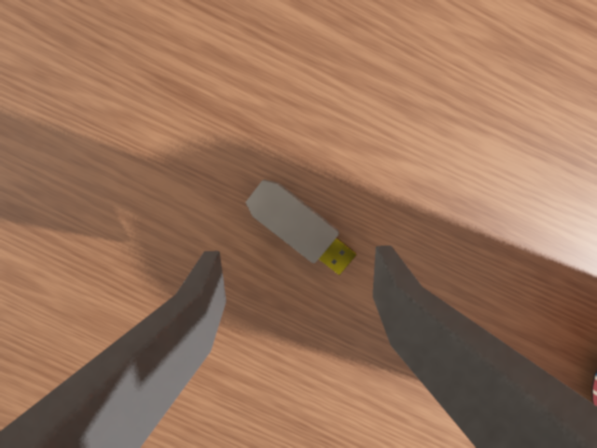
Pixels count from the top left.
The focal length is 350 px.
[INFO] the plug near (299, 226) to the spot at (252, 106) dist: 5.4 cm
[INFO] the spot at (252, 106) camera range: 14.6 cm
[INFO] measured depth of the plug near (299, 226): 14.7 cm
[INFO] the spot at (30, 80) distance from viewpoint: 14.9 cm
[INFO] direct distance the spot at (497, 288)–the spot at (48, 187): 20.6 cm
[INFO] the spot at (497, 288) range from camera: 15.5 cm
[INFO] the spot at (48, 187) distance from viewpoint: 15.6 cm
